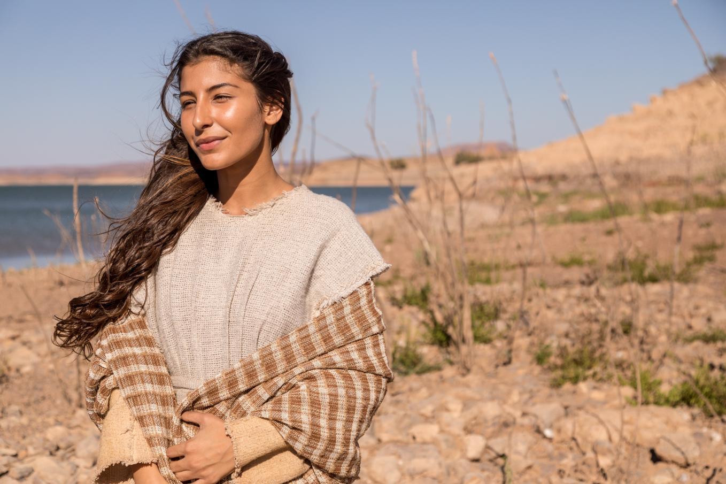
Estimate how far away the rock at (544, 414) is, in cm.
303.5
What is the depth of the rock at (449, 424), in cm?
302.0
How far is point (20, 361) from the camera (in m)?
4.023
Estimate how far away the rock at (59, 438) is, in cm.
302.3
